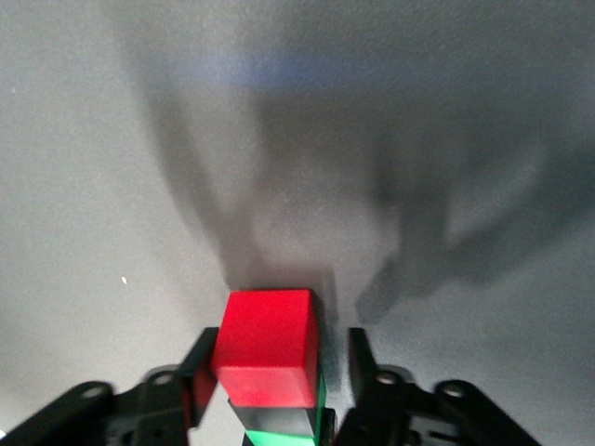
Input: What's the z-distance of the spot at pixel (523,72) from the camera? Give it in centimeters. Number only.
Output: 8.7
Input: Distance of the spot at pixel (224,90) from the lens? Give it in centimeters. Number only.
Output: 10.3
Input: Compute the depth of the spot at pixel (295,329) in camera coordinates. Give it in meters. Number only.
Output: 0.137
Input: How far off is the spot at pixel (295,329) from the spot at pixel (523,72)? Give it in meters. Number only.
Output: 0.108
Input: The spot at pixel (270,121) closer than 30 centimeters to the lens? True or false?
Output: true
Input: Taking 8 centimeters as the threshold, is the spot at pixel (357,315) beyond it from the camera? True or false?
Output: true
